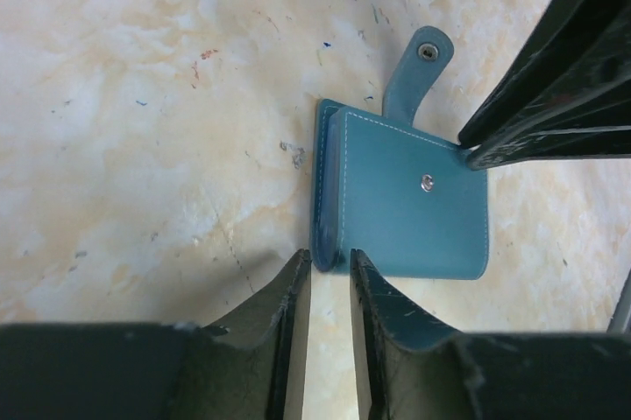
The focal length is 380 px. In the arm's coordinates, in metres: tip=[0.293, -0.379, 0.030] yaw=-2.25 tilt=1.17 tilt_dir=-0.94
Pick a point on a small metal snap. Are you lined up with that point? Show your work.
Small metal snap: pixel (428, 48)
Where the gripper would land, going straight down: (326, 259)
Gap right in the image ≈ 0.066 m
Gap up in the image ≈ 0.121 m
Image right, in the arm's axes = (cos(yaw), sin(yaw)) = (cos(-2.25), sin(-2.25)) = (-0.628, -0.778)
Image up, in the arm's axes = (-sin(yaw), cos(yaw)) = (0.778, -0.628)
Move = gap right × image right + gap up × image up = 0.066 × (-0.628, -0.778) + 0.121 × (0.778, -0.628) = (0.053, -0.127) m
Goal = tip + move = (0.293, -0.379) + (0.053, -0.127) = (0.346, -0.506) m
Length of the move = √(0.053² + (-0.127)²) = 0.138 m
Lined up (within 0.02 m)? 0.138 ≥ 0.02, so no
